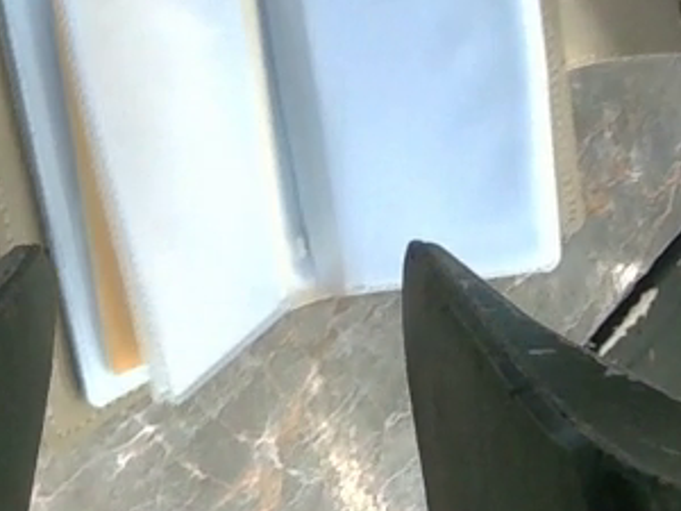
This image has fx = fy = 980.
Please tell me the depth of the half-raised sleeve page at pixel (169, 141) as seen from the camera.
20.3 centimetres
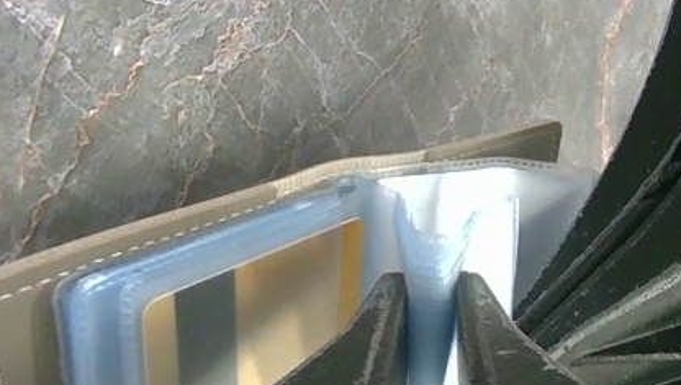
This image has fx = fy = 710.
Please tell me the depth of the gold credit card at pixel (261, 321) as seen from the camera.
14.0 centimetres
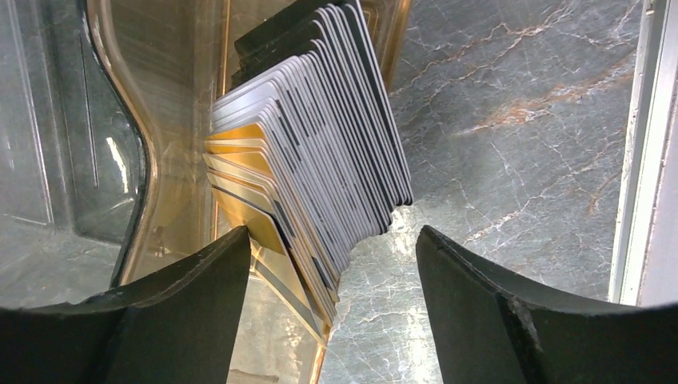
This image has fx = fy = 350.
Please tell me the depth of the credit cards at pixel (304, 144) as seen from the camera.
10.9 centimetres
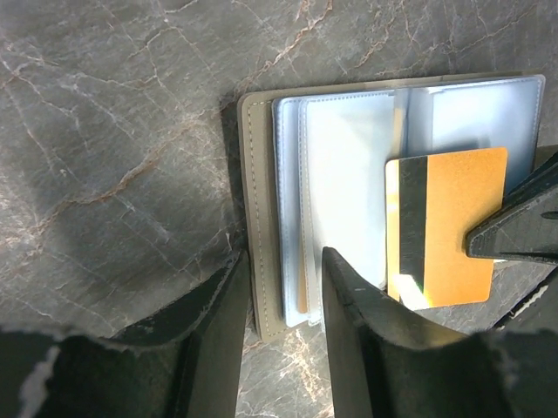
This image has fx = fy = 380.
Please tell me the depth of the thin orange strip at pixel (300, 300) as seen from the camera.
16.7 centimetres
